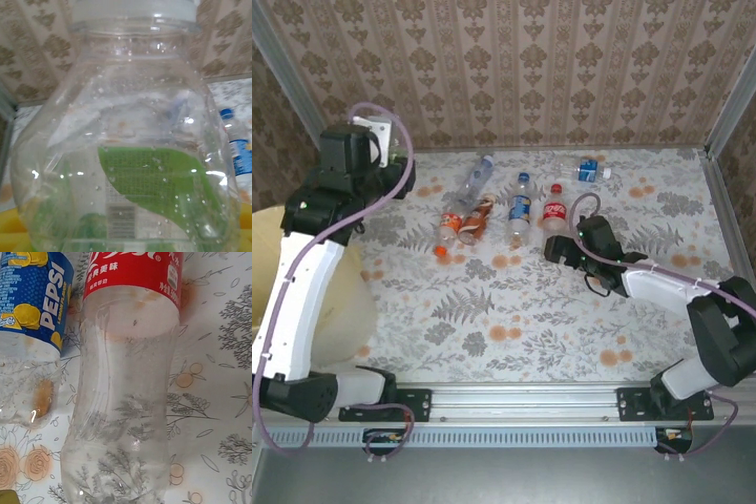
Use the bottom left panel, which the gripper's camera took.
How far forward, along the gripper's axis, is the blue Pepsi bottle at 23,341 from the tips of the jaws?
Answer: 0.110 m
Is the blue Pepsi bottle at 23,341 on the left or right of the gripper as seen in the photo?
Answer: left
